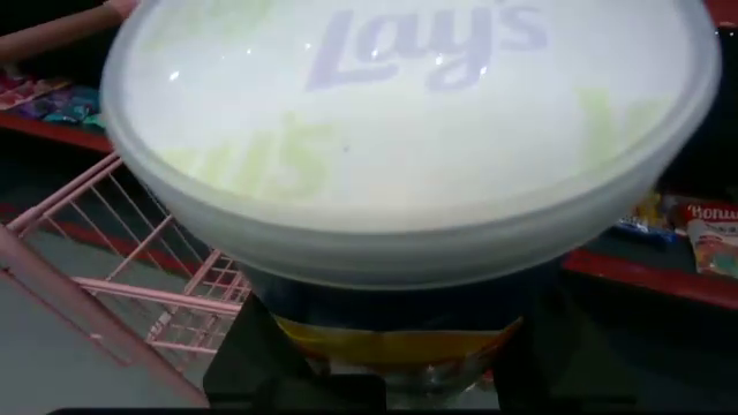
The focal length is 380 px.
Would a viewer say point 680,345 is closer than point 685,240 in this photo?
No

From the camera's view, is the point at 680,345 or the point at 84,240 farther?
the point at 84,240

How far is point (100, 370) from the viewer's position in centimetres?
106.6

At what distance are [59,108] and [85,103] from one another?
0.08m

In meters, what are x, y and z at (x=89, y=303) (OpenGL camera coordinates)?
(-0.254, -0.084, -0.340)

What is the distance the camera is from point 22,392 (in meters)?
1.03

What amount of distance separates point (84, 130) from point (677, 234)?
57.69 inches

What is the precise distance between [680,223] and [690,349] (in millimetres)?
521

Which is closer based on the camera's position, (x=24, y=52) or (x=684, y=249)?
(x=24, y=52)

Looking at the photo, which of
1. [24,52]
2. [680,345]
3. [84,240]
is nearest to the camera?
[24,52]

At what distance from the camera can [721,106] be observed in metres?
0.72

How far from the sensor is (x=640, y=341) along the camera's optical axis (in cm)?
100.3

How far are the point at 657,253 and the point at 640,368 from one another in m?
0.47

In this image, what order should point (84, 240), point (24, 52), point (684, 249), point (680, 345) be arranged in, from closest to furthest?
1. point (24, 52)
2. point (684, 249)
3. point (680, 345)
4. point (84, 240)

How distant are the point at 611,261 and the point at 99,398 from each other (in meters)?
1.28

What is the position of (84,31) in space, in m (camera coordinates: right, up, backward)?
(-0.365, 0.232, -0.481)

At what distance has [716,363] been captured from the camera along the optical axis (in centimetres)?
96.5

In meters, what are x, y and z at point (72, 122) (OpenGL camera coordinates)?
(-0.873, 0.263, -1.103)

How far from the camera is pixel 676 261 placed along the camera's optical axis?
2.160ft

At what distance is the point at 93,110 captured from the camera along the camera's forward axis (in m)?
1.12

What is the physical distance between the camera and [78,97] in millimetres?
1182

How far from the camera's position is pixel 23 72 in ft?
4.31

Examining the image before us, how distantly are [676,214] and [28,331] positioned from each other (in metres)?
1.72
